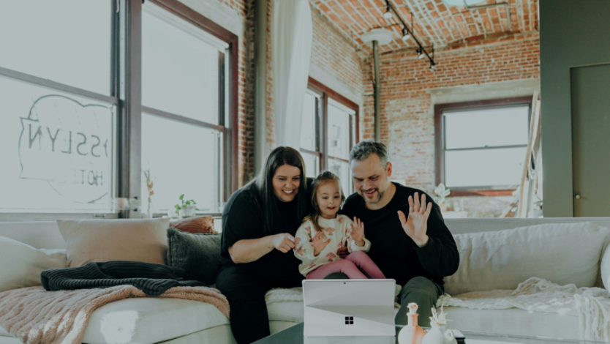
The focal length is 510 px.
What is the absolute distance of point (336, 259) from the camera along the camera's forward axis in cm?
270

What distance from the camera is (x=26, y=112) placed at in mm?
3537

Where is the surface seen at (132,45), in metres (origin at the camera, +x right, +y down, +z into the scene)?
(-1.47, -1.08, 4.30)

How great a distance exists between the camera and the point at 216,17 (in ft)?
18.0

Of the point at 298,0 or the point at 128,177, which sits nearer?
the point at 128,177

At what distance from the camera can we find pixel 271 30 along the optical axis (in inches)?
226

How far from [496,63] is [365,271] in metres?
7.42

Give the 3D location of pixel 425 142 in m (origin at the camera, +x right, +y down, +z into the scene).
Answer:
(2.22, -0.55, 9.34)

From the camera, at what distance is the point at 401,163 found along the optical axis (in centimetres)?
946

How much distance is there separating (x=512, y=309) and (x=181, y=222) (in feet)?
6.96

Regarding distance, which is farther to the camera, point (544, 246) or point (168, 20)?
point (168, 20)

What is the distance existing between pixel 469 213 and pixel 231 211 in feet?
23.3

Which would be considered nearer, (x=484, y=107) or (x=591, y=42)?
(x=591, y=42)

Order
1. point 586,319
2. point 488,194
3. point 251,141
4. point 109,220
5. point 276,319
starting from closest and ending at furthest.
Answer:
point 586,319
point 276,319
point 109,220
point 251,141
point 488,194

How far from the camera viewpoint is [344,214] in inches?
113

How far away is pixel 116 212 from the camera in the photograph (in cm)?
415

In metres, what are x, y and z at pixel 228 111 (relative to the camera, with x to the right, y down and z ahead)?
(-0.87, -0.69, 5.75)

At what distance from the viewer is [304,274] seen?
8.79 feet

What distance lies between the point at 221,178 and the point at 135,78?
5.48ft

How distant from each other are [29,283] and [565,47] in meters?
4.53

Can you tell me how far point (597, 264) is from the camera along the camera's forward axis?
8.77 feet

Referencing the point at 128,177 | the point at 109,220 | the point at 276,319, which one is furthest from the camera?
the point at 128,177

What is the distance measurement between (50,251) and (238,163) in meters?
3.09
